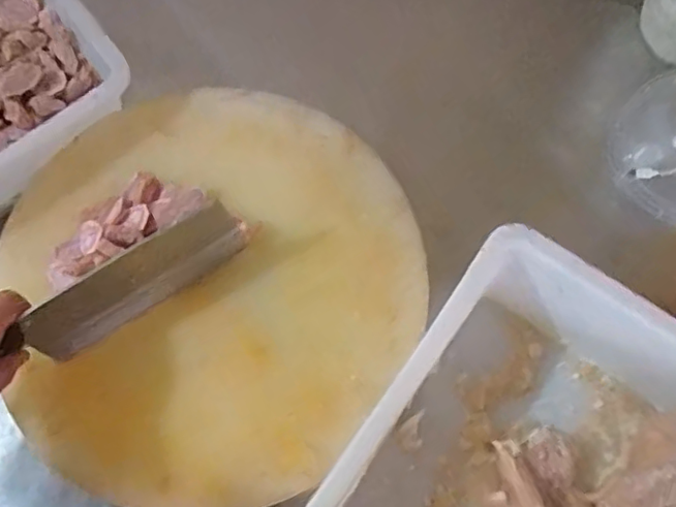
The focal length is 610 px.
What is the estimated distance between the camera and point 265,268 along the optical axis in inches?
22.93

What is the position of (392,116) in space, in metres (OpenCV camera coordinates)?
(0.091, -0.231, 1.018)

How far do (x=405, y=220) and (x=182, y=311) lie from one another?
23.1 cm

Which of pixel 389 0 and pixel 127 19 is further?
pixel 389 0

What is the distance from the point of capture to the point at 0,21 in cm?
61.8

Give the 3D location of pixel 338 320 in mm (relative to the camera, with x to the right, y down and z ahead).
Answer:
(0, 64, 575)

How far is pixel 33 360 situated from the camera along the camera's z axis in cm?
52.7

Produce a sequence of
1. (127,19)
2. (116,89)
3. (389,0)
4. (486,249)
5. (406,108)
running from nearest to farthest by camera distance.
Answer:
(486,249) → (116,89) → (127,19) → (389,0) → (406,108)

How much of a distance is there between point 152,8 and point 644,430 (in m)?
0.729

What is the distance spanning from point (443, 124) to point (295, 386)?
0.614 meters

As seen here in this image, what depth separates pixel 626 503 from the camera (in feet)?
1.694

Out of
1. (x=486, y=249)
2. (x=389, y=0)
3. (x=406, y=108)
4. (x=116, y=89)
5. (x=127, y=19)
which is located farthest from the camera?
(x=406, y=108)

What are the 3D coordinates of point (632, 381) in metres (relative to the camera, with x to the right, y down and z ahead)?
(0.283, 0.123, 0.583)

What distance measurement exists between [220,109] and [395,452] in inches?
15.15

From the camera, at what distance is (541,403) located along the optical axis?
0.600m

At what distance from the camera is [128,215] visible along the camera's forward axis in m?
0.575

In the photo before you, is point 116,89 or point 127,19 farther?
point 127,19

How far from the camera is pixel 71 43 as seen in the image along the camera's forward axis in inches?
25.14

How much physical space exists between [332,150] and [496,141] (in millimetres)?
488

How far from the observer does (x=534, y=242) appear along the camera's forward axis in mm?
514

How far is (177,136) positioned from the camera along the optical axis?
0.626 m

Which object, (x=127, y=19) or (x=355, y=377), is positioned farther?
(x=127, y=19)

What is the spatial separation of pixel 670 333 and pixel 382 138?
0.619 m
